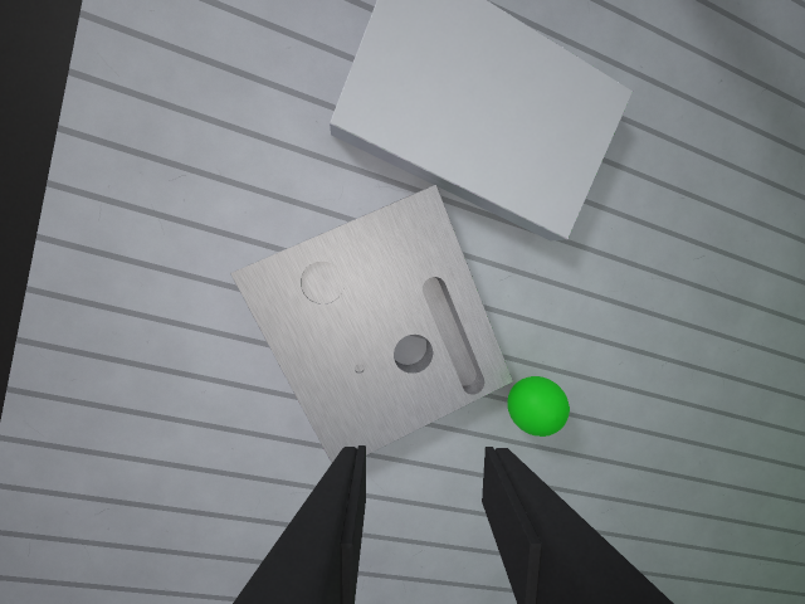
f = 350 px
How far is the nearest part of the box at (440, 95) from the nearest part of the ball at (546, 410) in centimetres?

13.4

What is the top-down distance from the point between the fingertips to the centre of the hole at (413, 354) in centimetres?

4.8

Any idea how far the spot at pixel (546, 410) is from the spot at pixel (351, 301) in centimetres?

20.1

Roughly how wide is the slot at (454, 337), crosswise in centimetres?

2.2

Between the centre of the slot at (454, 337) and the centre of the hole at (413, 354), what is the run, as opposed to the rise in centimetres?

4.1

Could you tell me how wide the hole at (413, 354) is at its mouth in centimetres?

3.7

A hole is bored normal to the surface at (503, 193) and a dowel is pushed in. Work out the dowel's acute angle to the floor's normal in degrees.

0

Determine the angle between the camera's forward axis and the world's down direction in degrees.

12

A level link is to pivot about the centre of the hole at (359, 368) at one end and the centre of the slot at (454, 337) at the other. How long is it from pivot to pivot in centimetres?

9.1

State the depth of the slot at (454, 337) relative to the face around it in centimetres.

2.2

